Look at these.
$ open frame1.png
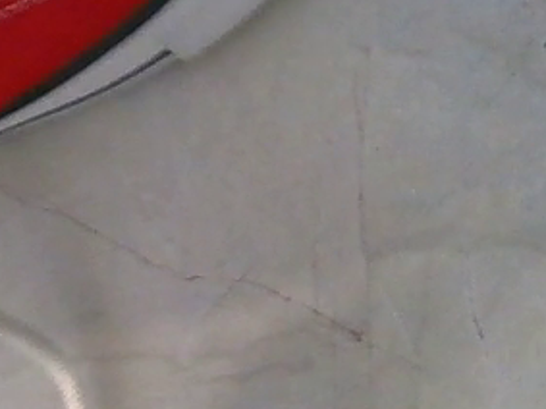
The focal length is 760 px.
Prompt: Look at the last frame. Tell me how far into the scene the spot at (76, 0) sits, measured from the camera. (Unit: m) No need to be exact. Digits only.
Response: 0.13

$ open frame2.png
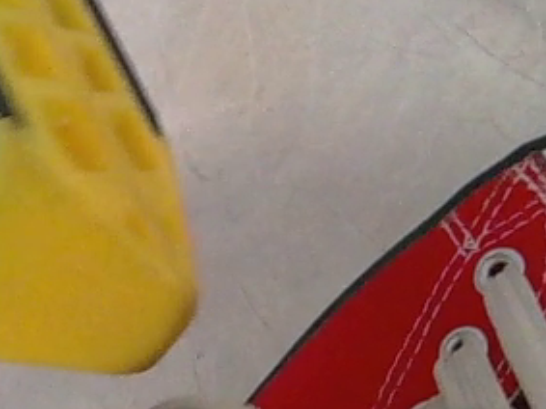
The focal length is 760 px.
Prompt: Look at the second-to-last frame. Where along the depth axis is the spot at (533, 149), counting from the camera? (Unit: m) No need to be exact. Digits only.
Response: 0.16

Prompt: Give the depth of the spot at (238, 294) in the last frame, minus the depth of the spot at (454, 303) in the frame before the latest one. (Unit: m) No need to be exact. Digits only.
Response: 0.05

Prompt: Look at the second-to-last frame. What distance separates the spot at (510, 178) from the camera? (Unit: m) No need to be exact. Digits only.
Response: 0.16

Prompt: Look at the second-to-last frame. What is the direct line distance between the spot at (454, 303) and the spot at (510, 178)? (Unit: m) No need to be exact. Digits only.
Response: 0.03

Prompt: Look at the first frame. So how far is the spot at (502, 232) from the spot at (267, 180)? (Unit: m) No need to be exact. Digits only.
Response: 0.05

